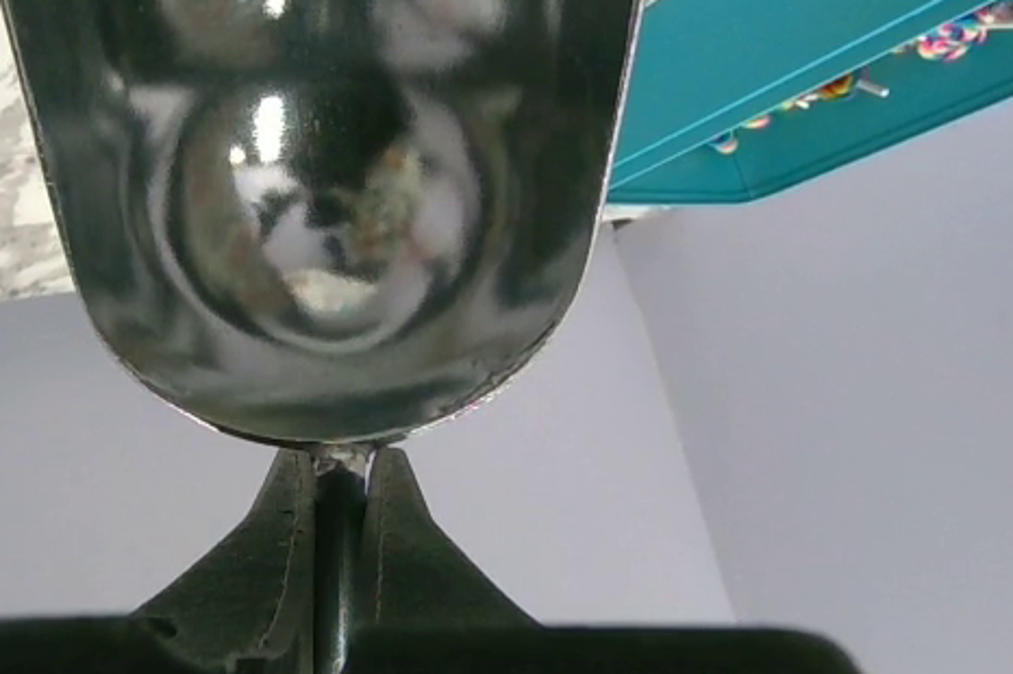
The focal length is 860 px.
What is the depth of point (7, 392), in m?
0.537
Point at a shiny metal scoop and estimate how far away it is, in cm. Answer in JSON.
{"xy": [322, 53], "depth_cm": 8.6}
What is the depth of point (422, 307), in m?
0.101
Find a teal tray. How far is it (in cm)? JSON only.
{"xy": [746, 40], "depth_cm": 31.2}
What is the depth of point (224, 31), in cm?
8.2
